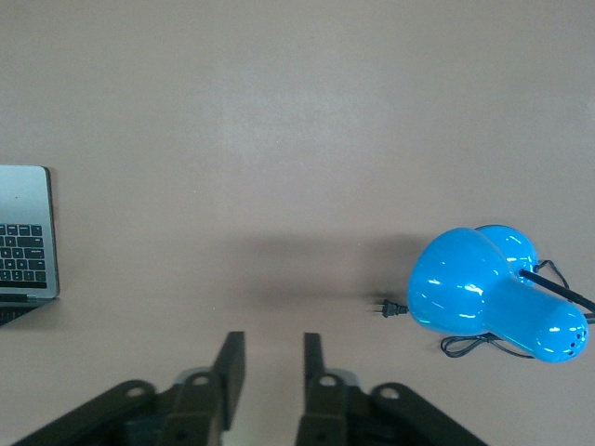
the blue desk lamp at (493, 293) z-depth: 323 mm.
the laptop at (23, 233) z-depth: 557 mm.
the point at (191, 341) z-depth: 597 mm.
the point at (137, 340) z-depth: 598 mm.
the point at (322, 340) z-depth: 595 mm.
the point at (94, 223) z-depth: 566 mm.
